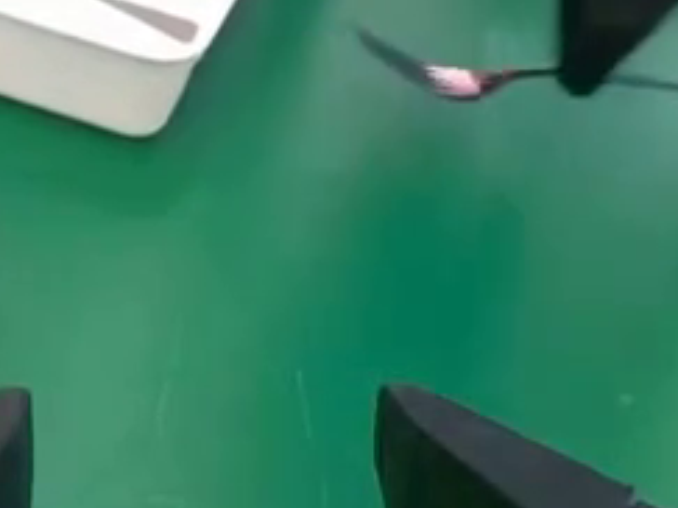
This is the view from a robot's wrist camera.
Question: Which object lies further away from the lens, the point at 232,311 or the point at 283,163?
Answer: the point at 283,163

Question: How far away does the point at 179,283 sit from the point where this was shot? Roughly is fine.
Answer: about 12 inches

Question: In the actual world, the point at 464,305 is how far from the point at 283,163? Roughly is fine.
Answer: about 4 inches

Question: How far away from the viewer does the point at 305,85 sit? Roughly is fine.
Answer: about 16 inches

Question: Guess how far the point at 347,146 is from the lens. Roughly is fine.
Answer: about 15 inches

